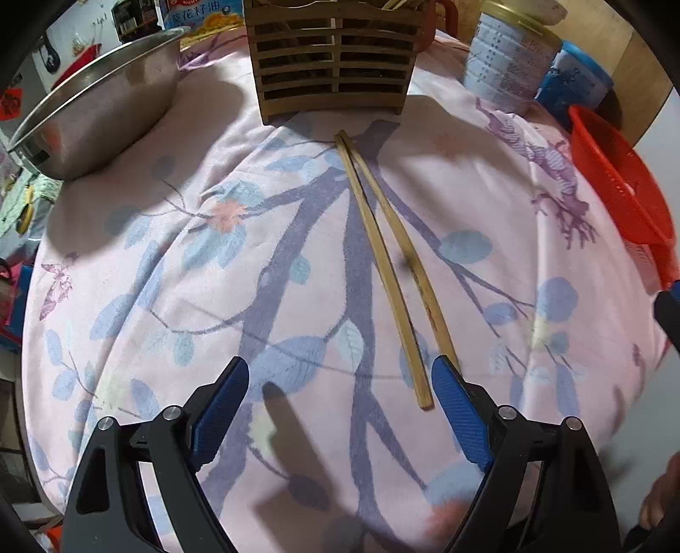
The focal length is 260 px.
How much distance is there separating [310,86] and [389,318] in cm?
20.8

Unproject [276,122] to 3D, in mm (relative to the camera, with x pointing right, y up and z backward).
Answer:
(-59, 154, -200)

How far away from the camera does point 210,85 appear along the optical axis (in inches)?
9.42

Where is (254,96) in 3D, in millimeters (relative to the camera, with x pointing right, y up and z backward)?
(-98, 218, -225)

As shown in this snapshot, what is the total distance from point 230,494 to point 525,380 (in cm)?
19.1

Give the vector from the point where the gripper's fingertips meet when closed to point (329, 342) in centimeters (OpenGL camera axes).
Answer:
(-0.6, 0.7, -0.6)

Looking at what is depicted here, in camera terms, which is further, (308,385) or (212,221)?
(212,221)

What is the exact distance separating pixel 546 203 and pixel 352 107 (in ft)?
0.721

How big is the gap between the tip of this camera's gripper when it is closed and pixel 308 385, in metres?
0.022

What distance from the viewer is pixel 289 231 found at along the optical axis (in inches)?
6.28

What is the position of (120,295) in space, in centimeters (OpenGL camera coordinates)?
(-15.5, -0.4, -13.5)

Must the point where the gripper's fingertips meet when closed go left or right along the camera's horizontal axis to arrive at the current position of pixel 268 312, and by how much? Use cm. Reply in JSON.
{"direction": "left", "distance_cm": 4.0}

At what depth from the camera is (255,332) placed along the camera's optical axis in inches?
5.34

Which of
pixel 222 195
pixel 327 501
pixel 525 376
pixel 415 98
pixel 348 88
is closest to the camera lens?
pixel 327 501

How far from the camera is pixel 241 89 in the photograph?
0.763 ft

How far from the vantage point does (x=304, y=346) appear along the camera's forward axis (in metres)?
0.135

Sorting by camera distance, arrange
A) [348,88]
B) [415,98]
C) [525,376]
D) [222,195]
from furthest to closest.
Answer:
[415,98]
[348,88]
[222,195]
[525,376]

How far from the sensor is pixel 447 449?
117 millimetres

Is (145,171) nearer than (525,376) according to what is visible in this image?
No

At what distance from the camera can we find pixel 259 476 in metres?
0.107

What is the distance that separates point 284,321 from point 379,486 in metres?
0.105

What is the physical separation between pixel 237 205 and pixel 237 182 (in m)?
0.023

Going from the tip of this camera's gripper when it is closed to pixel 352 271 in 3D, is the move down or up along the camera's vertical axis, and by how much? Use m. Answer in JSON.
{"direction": "up", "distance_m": 0.045}

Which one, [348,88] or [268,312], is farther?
[348,88]

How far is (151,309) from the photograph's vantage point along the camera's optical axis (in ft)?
0.439

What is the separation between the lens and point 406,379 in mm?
132

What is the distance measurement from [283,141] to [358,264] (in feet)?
0.429
